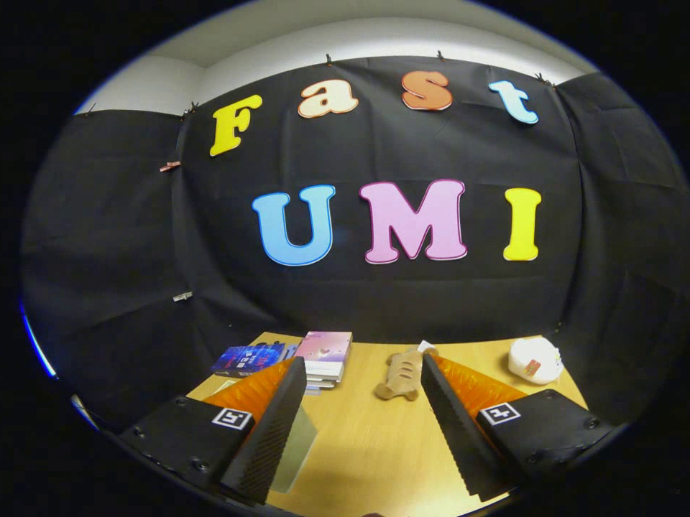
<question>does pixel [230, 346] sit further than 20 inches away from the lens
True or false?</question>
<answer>True.</answer>
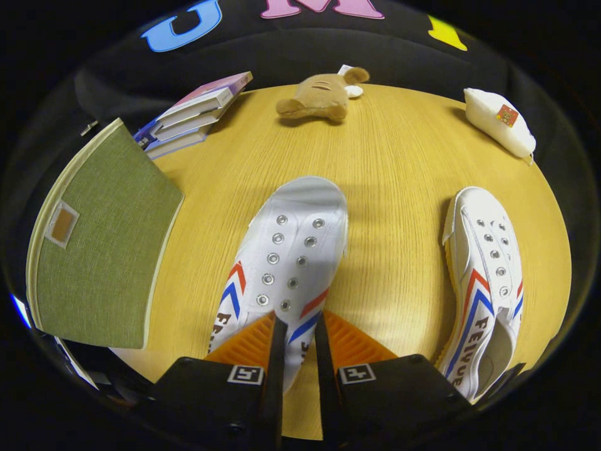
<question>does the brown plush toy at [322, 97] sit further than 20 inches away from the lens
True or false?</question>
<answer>False.</answer>
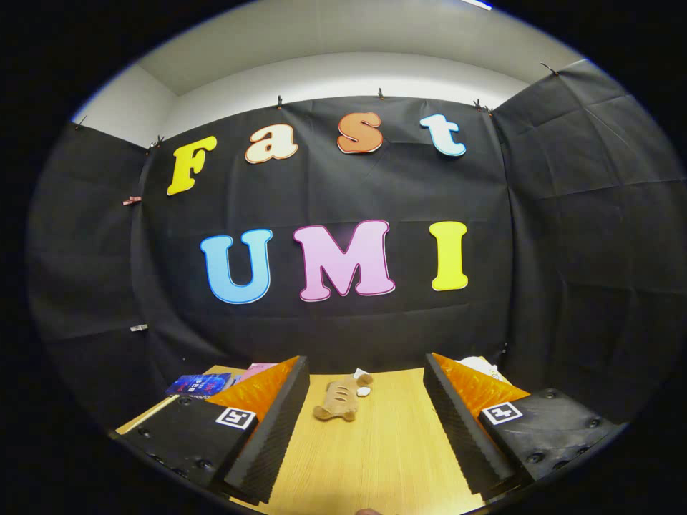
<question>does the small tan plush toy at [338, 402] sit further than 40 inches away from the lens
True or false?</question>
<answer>False.</answer>
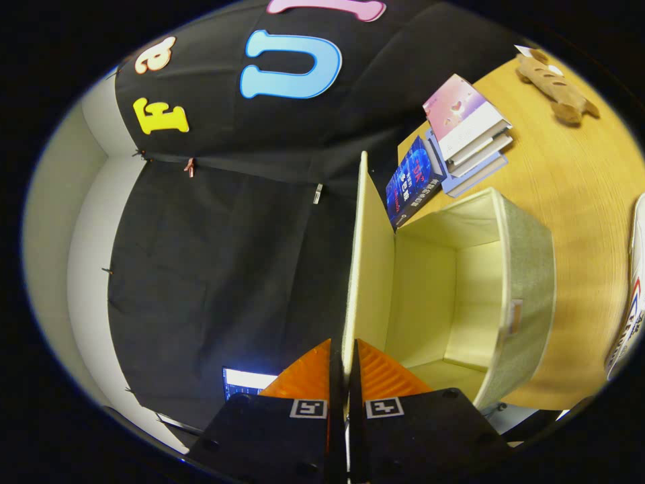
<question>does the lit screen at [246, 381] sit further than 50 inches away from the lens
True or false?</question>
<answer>False.</answer>
